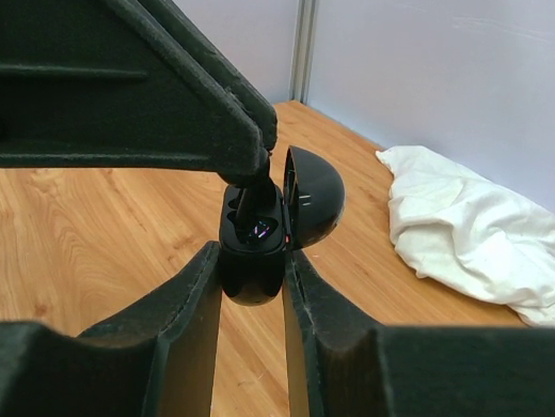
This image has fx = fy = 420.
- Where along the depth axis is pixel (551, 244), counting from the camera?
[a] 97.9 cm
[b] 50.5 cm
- b
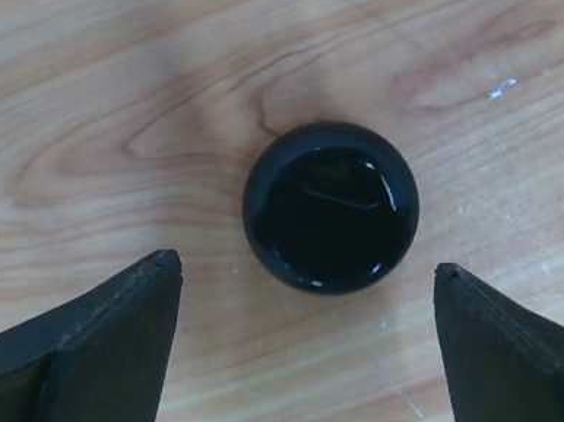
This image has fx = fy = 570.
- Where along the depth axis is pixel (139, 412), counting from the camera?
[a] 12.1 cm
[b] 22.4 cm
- a
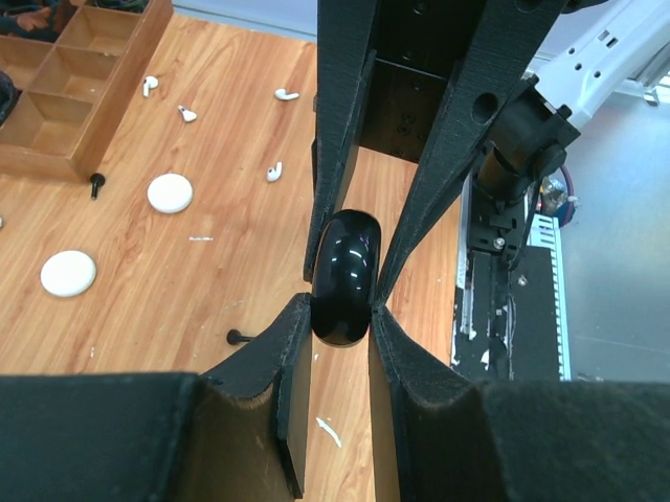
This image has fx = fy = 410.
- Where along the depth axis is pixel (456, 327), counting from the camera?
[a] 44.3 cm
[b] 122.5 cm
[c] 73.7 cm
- a
